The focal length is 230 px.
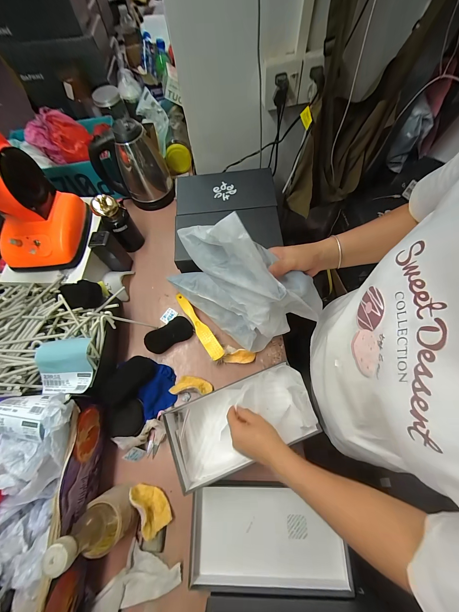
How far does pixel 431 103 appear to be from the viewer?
681mm

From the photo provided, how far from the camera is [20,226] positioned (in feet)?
1.800

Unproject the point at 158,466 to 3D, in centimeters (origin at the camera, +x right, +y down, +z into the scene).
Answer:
(-16.3, 37.5, 51.0)

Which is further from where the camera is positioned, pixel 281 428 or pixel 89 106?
pixel 89 106

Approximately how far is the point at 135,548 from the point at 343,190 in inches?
43.46

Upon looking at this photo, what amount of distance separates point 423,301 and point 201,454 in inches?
20.04

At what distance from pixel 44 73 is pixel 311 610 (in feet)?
4.779

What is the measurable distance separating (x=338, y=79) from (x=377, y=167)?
371 mm

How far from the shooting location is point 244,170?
0.726m

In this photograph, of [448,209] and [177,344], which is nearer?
[448,209]

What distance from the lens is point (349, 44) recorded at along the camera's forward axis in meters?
0.532

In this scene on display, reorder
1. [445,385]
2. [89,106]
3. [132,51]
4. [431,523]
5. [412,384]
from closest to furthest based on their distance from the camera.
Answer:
[445,385], [412,384], [431,523], [89,106], [132,51]

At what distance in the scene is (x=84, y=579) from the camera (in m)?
0.424

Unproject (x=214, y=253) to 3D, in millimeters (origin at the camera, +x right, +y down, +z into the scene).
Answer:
(-25, -83, 374)

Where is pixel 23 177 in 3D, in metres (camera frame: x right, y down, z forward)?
(-0.452, -0.281, 0.518)

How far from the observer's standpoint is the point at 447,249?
0.667ft

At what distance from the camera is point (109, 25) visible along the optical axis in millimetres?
928

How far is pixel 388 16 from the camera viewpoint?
0.507 meters

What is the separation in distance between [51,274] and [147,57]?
848 mm

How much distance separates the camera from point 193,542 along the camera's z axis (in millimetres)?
456

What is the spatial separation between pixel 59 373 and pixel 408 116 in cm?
117.0

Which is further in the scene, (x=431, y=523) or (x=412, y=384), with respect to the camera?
(x=431, y=523)

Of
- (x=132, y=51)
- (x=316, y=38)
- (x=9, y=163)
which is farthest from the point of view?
(x=132, y=51)
